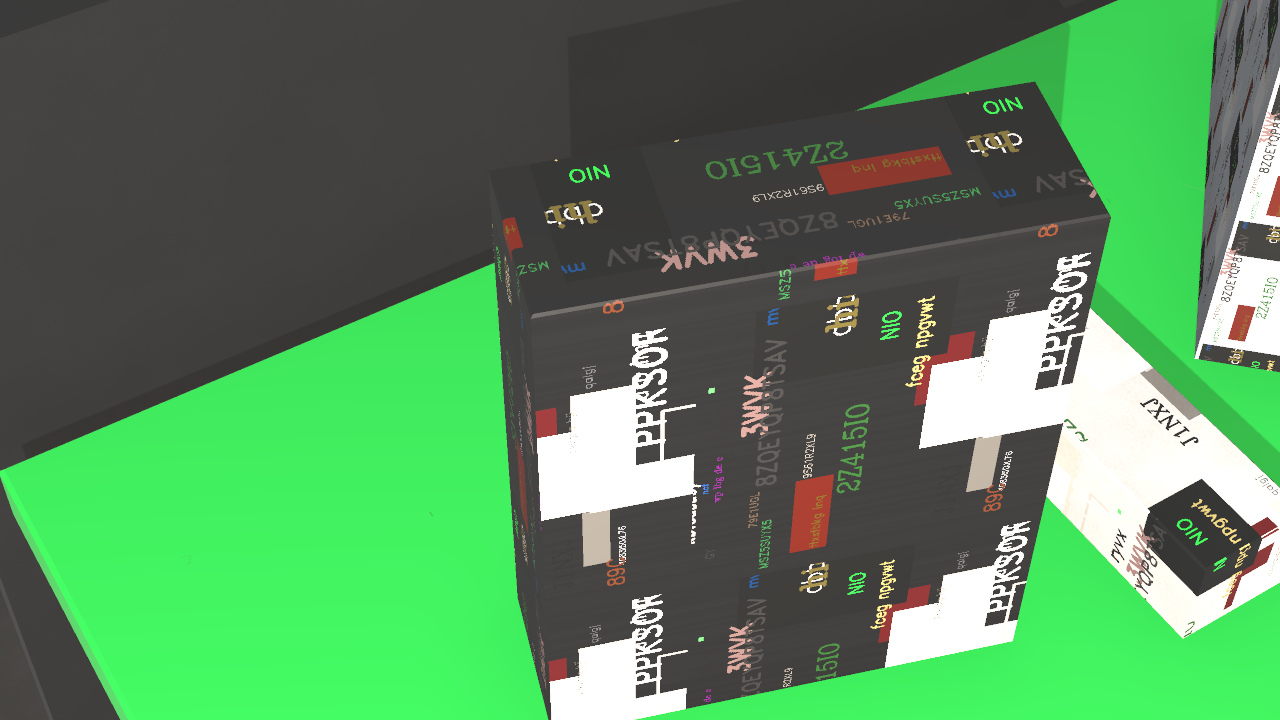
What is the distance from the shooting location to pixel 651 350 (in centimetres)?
57.4

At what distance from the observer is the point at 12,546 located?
855 mm

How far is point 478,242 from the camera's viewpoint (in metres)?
0.89

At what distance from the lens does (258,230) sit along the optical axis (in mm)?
813

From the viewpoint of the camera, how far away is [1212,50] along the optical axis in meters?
0.94

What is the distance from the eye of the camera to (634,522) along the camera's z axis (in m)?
0.63

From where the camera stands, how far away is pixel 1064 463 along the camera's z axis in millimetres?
752

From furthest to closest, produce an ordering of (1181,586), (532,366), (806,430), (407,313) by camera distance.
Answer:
(407,313)
(1181,586)
(806,430)
(532,366)

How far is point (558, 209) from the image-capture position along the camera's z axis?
0.58 metres

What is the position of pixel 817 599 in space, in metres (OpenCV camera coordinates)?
(0.057, 0.077, 0.682)

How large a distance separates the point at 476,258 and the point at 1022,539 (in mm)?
299

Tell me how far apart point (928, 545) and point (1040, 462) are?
0.151ft

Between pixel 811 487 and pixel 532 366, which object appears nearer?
pixel 532 366

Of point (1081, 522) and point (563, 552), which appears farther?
point (1081, 522)

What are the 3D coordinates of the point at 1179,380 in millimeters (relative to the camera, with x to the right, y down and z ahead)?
(205, 8, 811)

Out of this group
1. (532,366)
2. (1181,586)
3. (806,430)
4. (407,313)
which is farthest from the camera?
(407,313)

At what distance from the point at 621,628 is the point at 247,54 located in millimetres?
249

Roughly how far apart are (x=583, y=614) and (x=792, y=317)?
0.13 m

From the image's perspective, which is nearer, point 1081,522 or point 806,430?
point 806,430

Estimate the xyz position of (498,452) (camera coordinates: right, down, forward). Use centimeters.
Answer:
(-5.2, 3.4, 78.7)

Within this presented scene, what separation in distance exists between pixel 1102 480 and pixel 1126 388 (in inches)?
1.55

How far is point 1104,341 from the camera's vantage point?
2.526ft

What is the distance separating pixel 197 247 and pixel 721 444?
27.7cm
